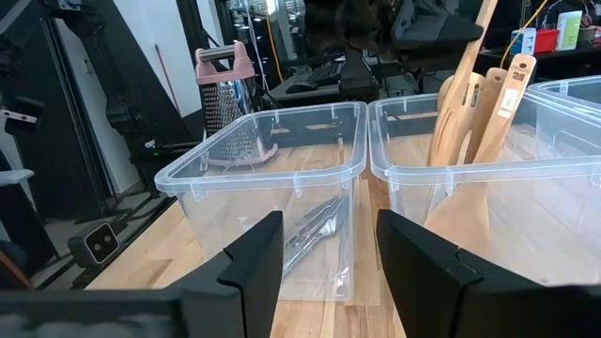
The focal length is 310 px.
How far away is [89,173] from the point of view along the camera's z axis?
2680mm

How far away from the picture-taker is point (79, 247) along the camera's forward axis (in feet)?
1.283

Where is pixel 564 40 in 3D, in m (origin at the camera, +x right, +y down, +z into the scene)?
(2.007, -0.990, 2.311)

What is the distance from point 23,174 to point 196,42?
1.137 m

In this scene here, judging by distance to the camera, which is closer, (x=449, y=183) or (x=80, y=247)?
(x=449, y=183)

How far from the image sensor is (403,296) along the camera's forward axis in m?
0.085

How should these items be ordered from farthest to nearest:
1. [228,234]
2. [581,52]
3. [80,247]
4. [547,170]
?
[581,52] → [80,247] → [228,234] → [547,170]

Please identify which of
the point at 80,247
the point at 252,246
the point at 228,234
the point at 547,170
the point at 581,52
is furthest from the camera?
the point at 581,52

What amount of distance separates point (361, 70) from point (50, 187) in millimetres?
3178

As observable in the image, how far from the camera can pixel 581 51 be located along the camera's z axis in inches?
91.21

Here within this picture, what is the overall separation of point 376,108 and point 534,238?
0.215 m

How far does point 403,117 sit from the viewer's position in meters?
0.420

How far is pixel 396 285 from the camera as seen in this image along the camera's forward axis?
0.294ft

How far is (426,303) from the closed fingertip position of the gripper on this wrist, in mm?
43

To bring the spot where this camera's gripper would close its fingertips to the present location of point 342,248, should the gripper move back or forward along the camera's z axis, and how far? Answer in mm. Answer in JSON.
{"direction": "forward", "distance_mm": 139}

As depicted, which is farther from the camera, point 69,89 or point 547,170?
point 69,89

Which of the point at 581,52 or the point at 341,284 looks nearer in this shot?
the point at 341,284

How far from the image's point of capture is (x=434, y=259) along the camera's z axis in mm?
69

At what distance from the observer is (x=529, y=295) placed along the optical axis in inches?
1.71

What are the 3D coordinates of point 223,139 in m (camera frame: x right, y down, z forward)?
(-0.097, -0.037, 0.370)

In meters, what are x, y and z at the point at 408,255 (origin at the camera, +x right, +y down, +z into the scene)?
(0.028, 0.023, 0.081)

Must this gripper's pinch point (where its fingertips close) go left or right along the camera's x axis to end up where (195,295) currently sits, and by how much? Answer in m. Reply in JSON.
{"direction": "left", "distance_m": 0.025}

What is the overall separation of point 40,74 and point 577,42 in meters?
4.213

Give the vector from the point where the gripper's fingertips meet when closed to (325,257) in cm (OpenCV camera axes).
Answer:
(0.8, 5.5, 14.7)

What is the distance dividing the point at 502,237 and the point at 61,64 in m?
3.142

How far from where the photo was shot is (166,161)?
2.967ft

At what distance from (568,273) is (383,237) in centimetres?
22.4
